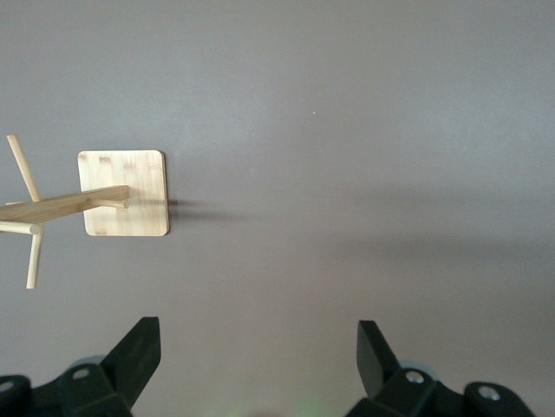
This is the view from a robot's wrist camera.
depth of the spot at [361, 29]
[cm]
56.8 centimetres

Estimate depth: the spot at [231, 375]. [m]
0.691 metres

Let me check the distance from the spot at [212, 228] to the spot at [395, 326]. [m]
0.402 metres

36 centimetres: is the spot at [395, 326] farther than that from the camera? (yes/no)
Yes

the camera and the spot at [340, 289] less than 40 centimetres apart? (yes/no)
No

